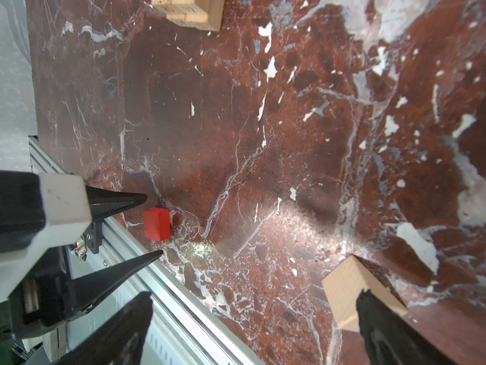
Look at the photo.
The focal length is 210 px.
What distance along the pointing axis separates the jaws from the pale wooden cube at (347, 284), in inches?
0.9 in
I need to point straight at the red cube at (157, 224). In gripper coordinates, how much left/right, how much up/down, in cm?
Left 10.2 cm, down 5.0 cm
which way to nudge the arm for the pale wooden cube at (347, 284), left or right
Right
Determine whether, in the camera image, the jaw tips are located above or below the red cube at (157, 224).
Below
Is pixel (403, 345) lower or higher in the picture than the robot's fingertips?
Lower
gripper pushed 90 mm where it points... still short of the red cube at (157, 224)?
Yes
